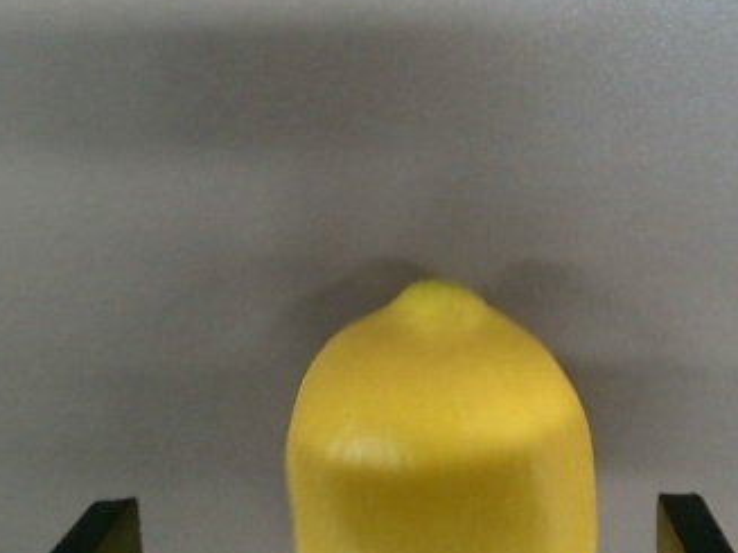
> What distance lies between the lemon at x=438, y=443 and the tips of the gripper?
Approx. 0.016 m.
